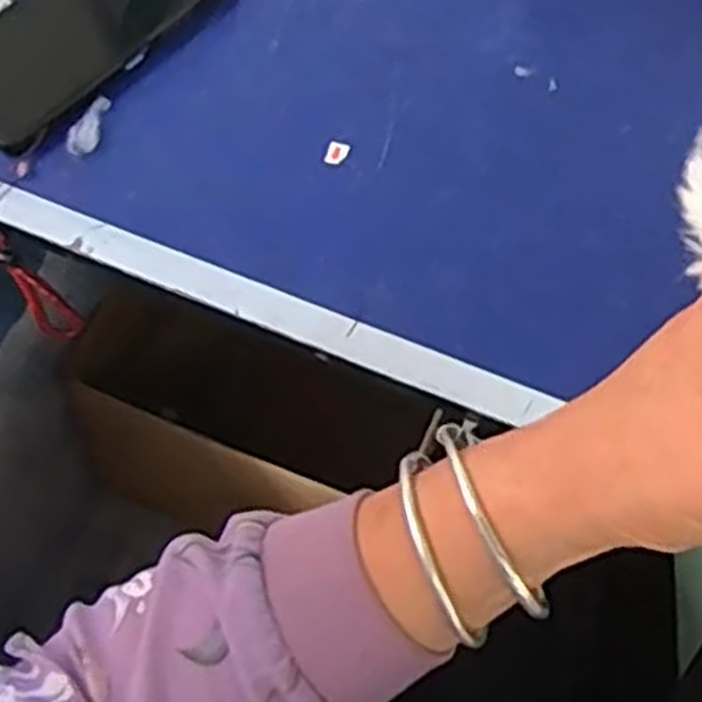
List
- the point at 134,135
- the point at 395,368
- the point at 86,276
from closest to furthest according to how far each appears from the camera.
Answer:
1. the point at 395,368
2. the point at 134,135
3. the point at 86,276

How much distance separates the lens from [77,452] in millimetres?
782

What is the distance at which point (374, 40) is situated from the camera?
0.51 metres

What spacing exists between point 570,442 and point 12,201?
1.078ft

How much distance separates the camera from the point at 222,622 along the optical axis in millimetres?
341

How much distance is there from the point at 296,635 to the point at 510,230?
8.69 inches

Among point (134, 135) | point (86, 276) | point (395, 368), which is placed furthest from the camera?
point (86, 276)

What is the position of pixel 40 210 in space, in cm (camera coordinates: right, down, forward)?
(-15.7, -7.2, 47.8)

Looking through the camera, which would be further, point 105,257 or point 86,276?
point 86,276

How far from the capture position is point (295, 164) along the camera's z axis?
1.573 ft

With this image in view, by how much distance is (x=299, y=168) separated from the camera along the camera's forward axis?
0.48 metres

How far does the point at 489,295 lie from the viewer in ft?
1.46

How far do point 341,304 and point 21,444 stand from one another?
0.36 metres

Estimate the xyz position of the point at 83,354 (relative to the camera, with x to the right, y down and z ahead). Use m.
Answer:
(-0.208, 0.000, 0.749)

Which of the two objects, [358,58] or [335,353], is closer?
[335,353]

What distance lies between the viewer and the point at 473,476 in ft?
0.99

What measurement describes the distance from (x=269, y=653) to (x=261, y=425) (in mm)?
741

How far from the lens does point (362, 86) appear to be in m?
0.49

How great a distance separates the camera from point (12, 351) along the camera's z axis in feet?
2.15

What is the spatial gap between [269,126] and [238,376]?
21.17 inches

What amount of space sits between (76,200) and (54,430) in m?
0.31

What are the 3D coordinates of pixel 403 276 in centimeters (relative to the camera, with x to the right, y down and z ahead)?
(2.6, -3.6, 44.6)
